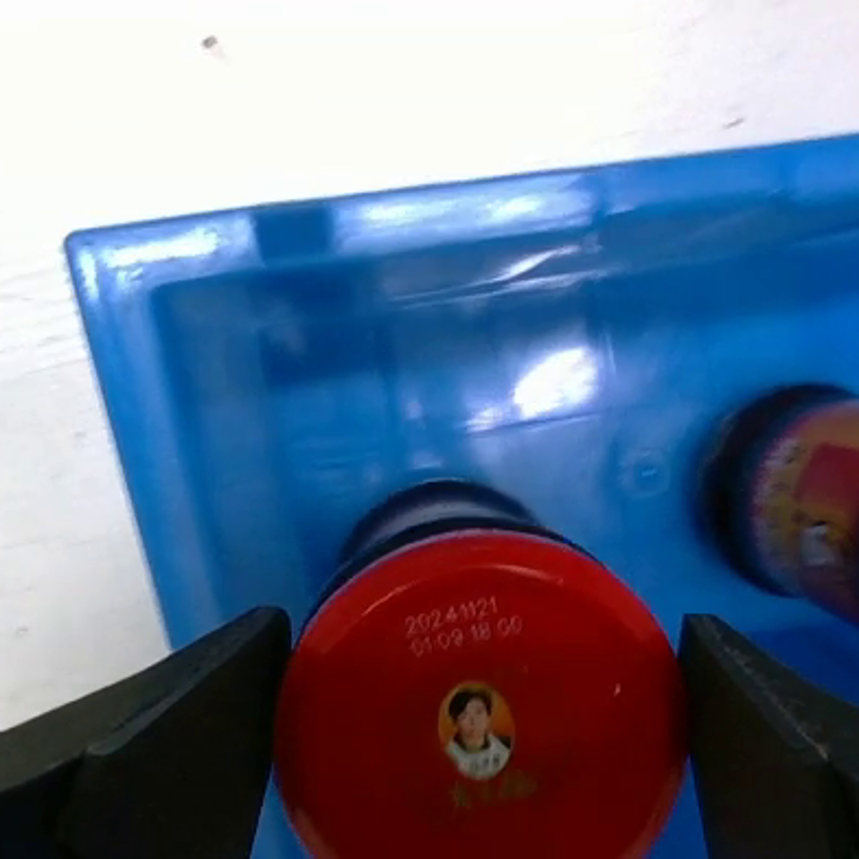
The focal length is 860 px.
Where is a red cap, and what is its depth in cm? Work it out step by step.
Location: (491, 820)
Edge pixels: (277, 732), (682, 732)
Apparent span = 682 - 277 = 405 px
True span ~ 6.1 cm
Depth = focal length * true span / apparent span = 860 * 6.1 / 405 = 13.0 cm
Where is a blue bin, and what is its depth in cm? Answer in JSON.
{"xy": [544, 338], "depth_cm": 25.8}
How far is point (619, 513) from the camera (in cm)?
27.4
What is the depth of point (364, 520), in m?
0.253
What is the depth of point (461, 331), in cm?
25.4
